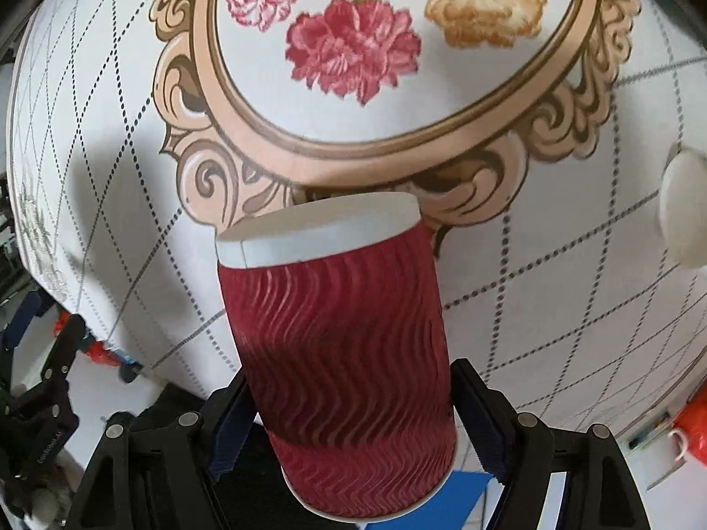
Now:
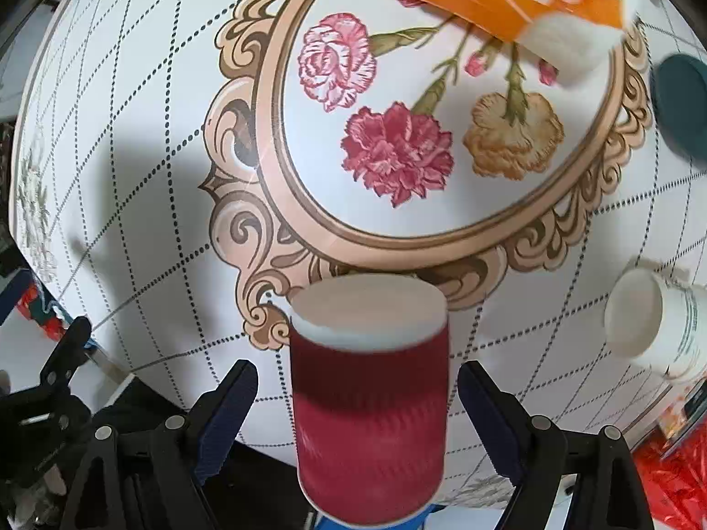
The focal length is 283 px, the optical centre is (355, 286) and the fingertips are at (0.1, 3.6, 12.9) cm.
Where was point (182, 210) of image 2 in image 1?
[150, 182]
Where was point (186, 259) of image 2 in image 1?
[165, 232]
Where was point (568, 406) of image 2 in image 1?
[630, 344]
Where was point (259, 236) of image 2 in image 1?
[225, 183]
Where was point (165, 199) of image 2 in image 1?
[135, 177]
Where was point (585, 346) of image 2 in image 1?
[643, 262]
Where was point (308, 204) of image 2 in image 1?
[266, 130]
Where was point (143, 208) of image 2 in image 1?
[118, 195]
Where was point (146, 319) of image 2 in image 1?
[147, 309]
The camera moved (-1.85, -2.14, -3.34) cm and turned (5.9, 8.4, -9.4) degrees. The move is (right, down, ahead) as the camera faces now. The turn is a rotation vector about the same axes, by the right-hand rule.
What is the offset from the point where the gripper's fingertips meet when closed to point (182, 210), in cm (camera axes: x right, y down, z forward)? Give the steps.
In image 1: (150, 182)
Lens distortion: too large to triangulate
Depth by eye ≈ 14.6 cm
Right of the camera ≈ -10.7 cm
Down from the camera ≈ -4.6 cm
From the fingertips = (right, down, depth) − fingertips = (-10.7, -4.6, 14.6) − (0.1, 3.6, 12.9) = (-10.8, -8.2, 1.7) cm
Between the fingers? no
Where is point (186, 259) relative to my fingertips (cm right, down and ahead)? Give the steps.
In image 1: (165, 232)
Lens distortion: too large to triangulate
Depth by eye ≈ 16.1 cm
Right of the camera ≈ -11.1 cm
Down from the camera ≈ -1.8 cm
From the fingertips = (right, down, depth) − fingertips = (-11.1, -1.8, 16.1) − (0.1, 3.6, 12.9) = (-11.2, -5.4, 3.2) cm
Between the fingers? no
